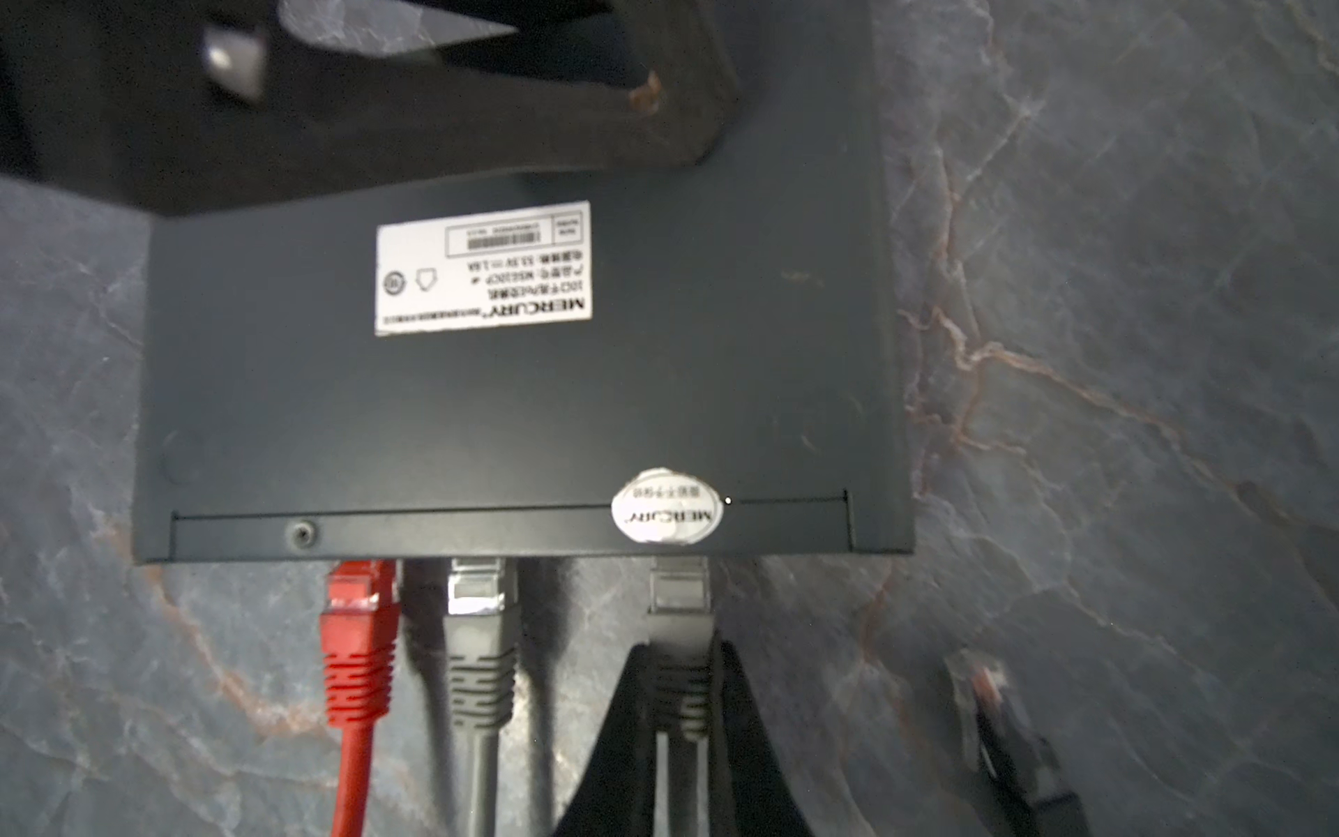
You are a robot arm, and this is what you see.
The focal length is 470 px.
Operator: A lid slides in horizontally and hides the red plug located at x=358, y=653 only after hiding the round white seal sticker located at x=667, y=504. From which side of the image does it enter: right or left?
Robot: right
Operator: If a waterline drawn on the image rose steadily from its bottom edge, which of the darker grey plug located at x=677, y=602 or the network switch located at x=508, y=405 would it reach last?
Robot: the network switch
